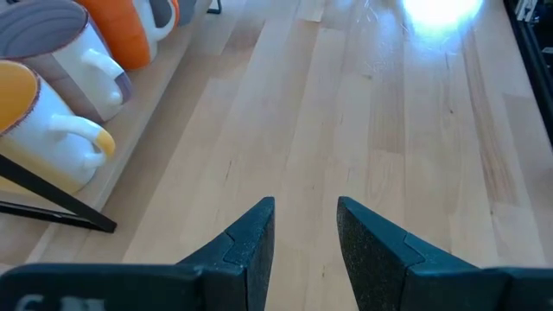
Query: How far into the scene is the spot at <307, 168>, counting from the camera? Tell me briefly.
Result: The range from the camera to the spot at <307, 168> is 33.9 cm.
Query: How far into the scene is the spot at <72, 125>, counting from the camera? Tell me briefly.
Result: The range from the camera to the spot at <72, 125> is 21.5 cm.
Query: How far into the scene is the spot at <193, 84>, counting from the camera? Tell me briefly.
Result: The range from the camera to the spot at <193, 84> is 40.9 cm.
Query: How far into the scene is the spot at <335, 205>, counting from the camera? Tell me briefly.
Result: The range from the camera to the spot at <335, 205> is 31.6 cm.
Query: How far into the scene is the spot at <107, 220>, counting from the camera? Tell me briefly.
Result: The range from the camera to the spot at <107, 220> is 28.3 cm.
